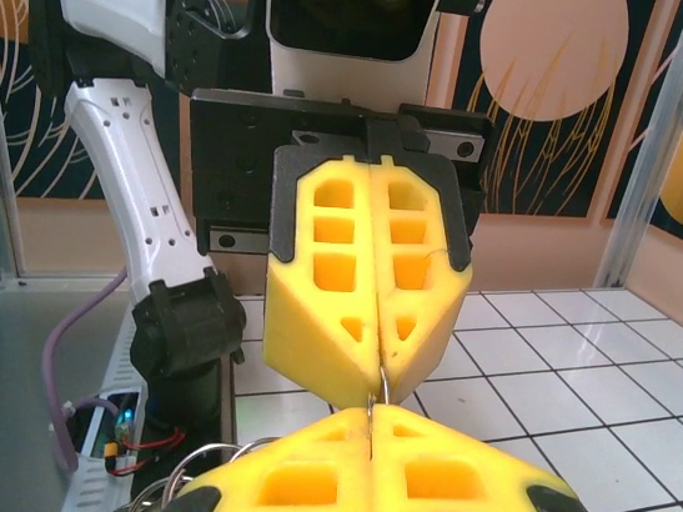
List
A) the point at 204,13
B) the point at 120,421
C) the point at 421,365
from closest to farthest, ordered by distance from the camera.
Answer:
the point at 421,365 < the point at 204,13 < the point at 120,421

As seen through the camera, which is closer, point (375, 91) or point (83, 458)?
point (375, 91)

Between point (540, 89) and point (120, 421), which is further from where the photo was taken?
point (540, 89)

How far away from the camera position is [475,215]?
0.182 metres

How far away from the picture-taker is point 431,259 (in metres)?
0.122

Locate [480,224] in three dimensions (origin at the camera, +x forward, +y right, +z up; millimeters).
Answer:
(837, 238, 55)

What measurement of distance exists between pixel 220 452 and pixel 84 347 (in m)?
0.233

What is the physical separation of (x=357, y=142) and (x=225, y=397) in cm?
43.2

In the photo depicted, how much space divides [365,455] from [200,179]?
0.112m

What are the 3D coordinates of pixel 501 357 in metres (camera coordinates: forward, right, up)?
(0.637, 0.209, -0.133)

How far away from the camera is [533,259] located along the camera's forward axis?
0.889 m

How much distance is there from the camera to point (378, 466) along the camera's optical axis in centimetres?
6.9

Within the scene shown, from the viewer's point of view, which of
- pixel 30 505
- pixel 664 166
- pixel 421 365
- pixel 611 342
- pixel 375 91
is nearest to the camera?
pixel 421 365

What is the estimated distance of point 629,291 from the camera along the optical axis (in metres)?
0.878

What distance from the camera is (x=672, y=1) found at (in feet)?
2.441

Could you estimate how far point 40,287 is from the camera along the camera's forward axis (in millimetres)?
675

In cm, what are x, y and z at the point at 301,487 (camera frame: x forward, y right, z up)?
(7.3, -0.6, -3.4)

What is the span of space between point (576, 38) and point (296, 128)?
76.2cm

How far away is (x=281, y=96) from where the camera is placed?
153 millimetres

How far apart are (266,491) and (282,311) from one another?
50 mm

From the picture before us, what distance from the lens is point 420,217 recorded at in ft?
0.421

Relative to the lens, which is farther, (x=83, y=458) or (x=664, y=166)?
(x=664, y=166)

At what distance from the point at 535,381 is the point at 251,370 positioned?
34.3cm
